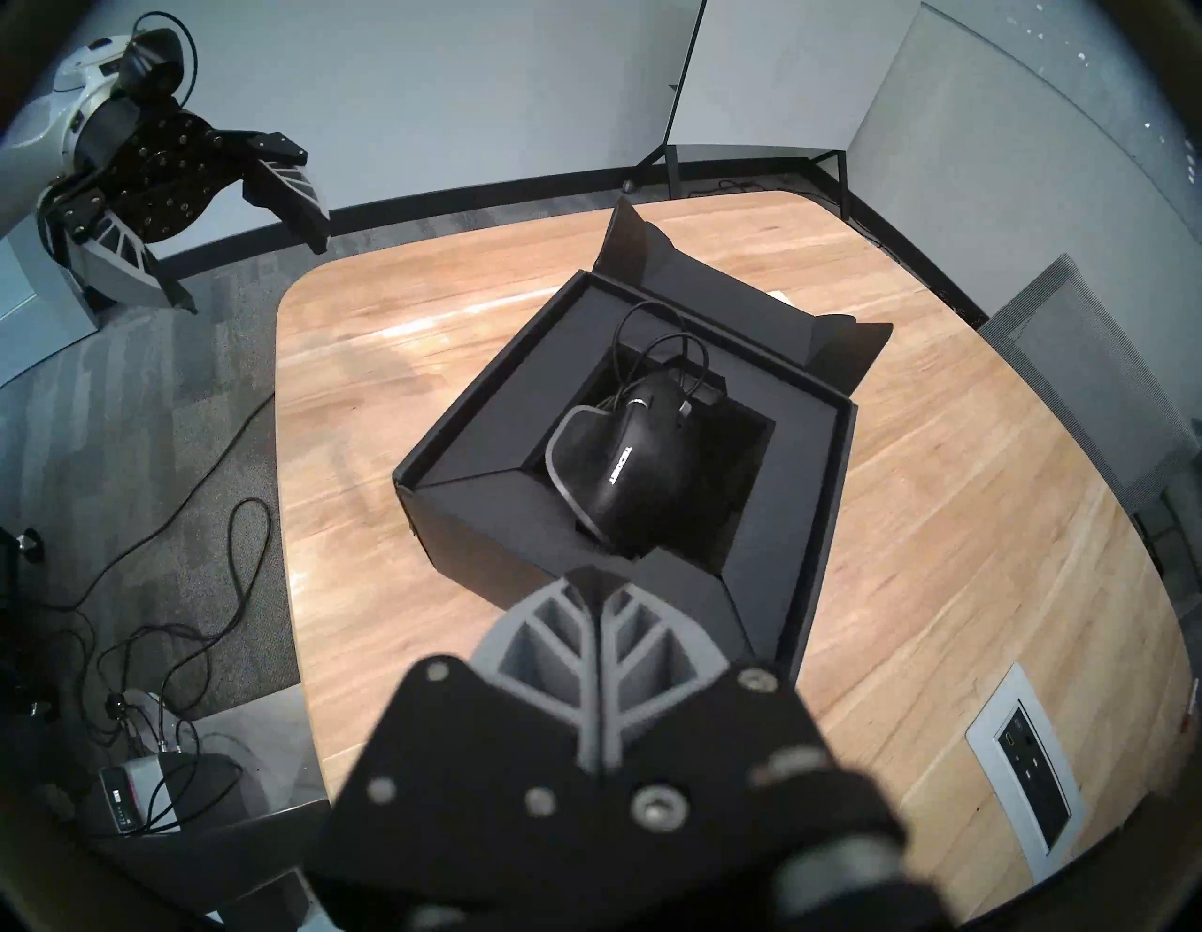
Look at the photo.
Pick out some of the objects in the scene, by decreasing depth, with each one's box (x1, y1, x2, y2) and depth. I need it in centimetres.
- black cardboard box: [393, 202, 891, 676]; 23.8 cm
- black computer mouse: [545, 371, 698, 553]; 23.0 cm

